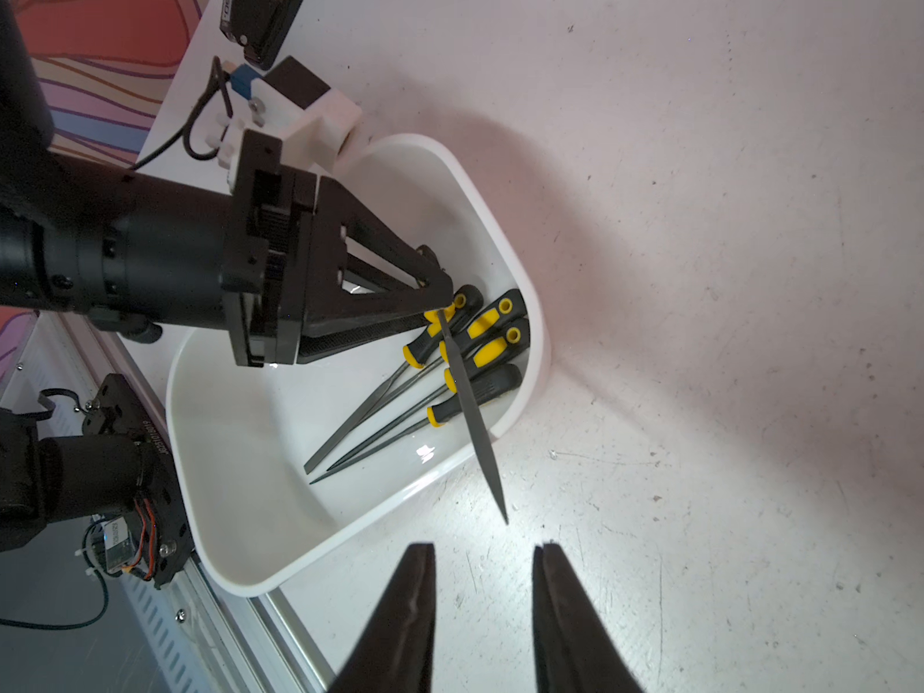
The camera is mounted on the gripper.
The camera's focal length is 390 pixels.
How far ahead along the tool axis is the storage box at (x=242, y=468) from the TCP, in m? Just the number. 0.139
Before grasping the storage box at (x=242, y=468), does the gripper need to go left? Yes.
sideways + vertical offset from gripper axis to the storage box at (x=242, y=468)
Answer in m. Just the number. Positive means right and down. -0.171, 0.101
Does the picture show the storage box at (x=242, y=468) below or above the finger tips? Above.
